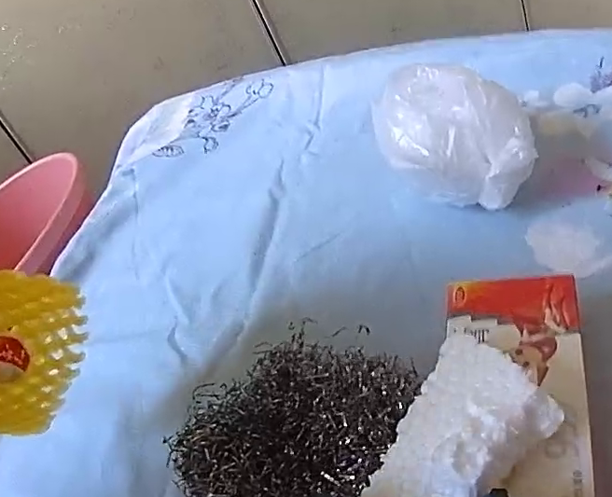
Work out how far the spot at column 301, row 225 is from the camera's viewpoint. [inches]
Estimated at 10.4 inches.
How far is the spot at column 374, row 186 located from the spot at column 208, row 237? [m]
Looks like 0.087 metres.
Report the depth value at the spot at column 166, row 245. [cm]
Maybe 30.1 centimetres.
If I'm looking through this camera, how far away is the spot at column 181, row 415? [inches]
Around 8.4 inches.
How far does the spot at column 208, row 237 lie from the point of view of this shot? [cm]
Close to 28.9 centimetres.
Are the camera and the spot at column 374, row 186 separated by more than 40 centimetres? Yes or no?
No
